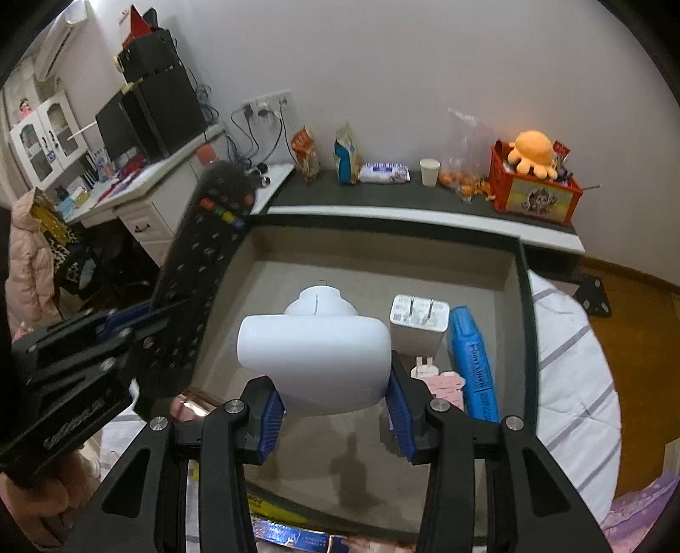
Tell me if point (383,200) is nearer to the camera than 20 in. -> No
In the actual world, point (292,433) is how far from point (449,210)? A rough figure will do. -> Roughly 32 in
whats closer to the camera point (505,306) or point (355,350) -> Point (355,350)
How far are point (505,306) and point (355,350) from each other? A rough figure will do. -> Roughly 7 in
